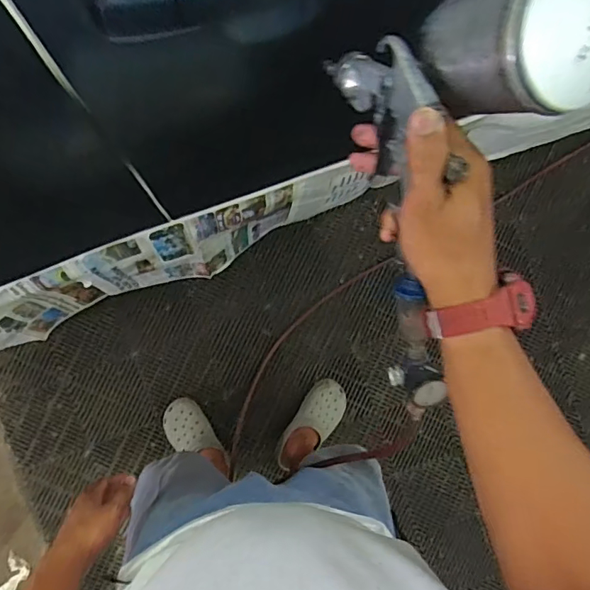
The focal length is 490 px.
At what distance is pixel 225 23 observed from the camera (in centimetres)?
47.5

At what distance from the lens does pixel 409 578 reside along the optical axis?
1.125ft

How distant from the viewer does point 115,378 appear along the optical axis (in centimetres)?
138.5

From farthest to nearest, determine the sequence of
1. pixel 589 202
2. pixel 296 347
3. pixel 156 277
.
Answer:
pixel 589 202 → pixel 296 347 → pixel 156 277

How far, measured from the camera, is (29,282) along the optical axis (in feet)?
3.322

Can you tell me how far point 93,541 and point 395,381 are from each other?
1.283ft

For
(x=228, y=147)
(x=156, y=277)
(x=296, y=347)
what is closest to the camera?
(x=228, y=147)

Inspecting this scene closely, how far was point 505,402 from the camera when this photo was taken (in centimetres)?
33.4

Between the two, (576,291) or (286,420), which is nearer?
(286,420)

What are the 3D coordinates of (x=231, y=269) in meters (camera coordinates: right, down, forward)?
(-0.181, -0.067, 1.383)

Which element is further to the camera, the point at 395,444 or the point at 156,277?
the point at 395,444

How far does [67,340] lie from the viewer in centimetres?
134.9

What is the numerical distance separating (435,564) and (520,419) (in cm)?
128.4

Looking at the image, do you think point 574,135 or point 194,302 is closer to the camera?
point 194,302

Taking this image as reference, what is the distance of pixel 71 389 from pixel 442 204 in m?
1.303

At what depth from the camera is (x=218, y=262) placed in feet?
4.208

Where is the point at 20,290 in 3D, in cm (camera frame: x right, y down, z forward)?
(-58.3, -0.7, 102.2)

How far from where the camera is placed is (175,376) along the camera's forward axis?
1.398 metres

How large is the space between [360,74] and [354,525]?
1.242 feet

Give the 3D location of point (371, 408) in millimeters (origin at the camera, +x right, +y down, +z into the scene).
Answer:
(228, 339, 1424)

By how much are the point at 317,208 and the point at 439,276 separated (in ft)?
3.246

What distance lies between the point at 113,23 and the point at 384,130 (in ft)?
0.820

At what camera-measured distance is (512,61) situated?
0.912ft
